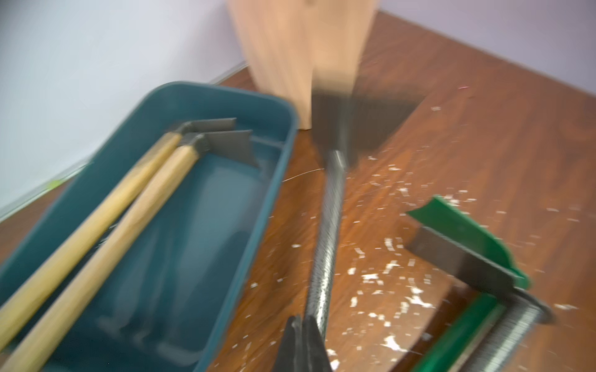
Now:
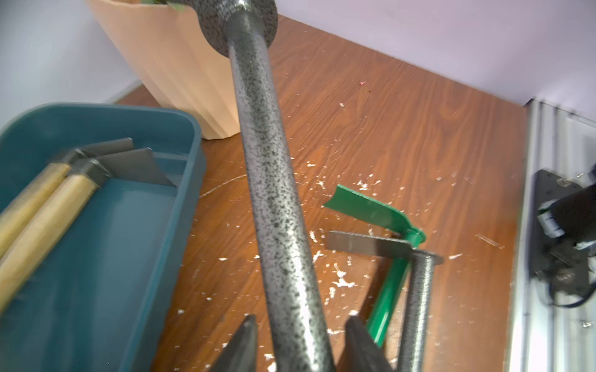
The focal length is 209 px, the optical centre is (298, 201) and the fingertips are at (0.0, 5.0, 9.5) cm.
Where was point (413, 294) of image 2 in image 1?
[495, 334]
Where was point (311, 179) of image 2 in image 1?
[393, 184]
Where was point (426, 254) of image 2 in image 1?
[531, 301]
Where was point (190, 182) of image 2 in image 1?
[283, 168]
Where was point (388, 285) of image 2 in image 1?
[468, 318]
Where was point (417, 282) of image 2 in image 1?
[504, 325]
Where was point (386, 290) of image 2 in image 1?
[464, 322]
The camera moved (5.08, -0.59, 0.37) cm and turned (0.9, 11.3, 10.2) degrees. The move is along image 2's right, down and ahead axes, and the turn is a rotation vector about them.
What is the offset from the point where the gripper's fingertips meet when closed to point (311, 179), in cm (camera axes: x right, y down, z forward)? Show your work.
In image 1: (393, 184)
Lens distortion: small
With the camera's turn undone = (393, 184) rotated by (-0.9, -11.3, -10.2) degrees = (343, 176)
Disparity in x = 343 - 311 = 32 px
Pixels from centre = 343 - 298 = 45 px
Depth = (focal length × move right - pixels from centre × move ahead) / disparity = (209 × 5.08 - 45 × 0.37) / 32 = (1061.72 - 16.65) / 32 = 1045.07 / 32 = 32.7 cm
Right of the camera ≈ 2.0 cm
Down from the camera ≈ -3.2 cm
From the fingertips = (right, down, depth) - fingertips = (2.0, -3.2, 32.7) - (0.0, 5.0, 9.5) = (2.0, -8.2, 23.2) cm
Between the fingers? no
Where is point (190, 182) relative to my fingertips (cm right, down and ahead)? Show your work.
In image 1: (283, 168)
Lens distortion: small
With the camera's turn undone = (283, 168) rotated by (-0.9, -11.3, -10.2) degrees = (235, 177)
Disparity in x = 235 - 190 = 45 px
Pixels from centre = 235 - 298 = -63 px
Depth = (focal length × move right - pixels from centre × move ahead) / disparity = (209 × 5.08 - (-63) × 0.37) / 45 = (1061.72 - (-23.31)) / 45 = 1085.03 / 45 = 24.1 cm
Right of the camera = (x - centre x) × depth / focal length = (190 - 298) × 24.1 / 209 = -12.5 cm
Down from the camera = (y - centre y) × depth / focal length = (182 - 201) × 24.1 / 209 = -2.2 cm
From the fingertips = (right, down, depth) - fingertips = (-12.5, -2.2, 24.1) - (0.0, 5.0, 9.5) = (-12.5, -7.2, 14.6) cm
Between the fingers? no
